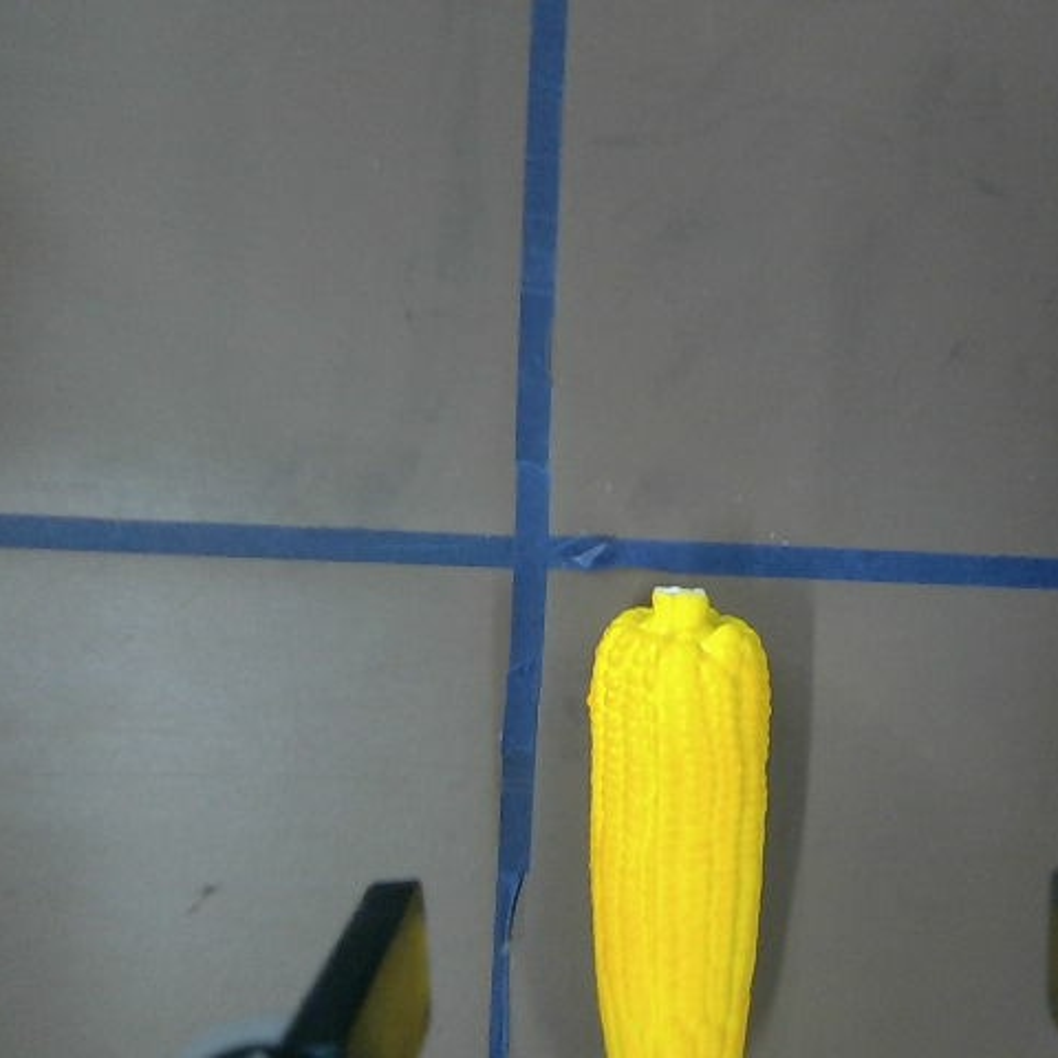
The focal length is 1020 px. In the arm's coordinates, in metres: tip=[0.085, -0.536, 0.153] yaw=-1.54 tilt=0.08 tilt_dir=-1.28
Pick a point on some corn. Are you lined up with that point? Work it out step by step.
Corn: pixel (677, 699)
Going straight down, the gripper lands at: (675, 723)
Error right in the image ≈ 0.000 m
Error up in the image ≈ 0.006 m
Image right, in the arm's axes = (cos(yaw), sin(yaw)) = (cos(-1.54), sin(-1.54)) = (0.031, -1.000)
Image up, in the arm's axes = (-sin(yaw), cos(yaw)) = (1.000, 0.031)
Move = error right × image right + error up × image up = 0.000 × (0.031, -1.000) + 0.006 × (1.000, 0.031) = (0.006, 0.000) m
Target = tip + move = (0.085, -0.536) + (0.006, 0.000) = (0.091, -0.536) m
Length of the move = √(0.006² + 0.000²) = 0.006 m
Lined up (within 0.02 m)? 0.006 < 0.02, so yes
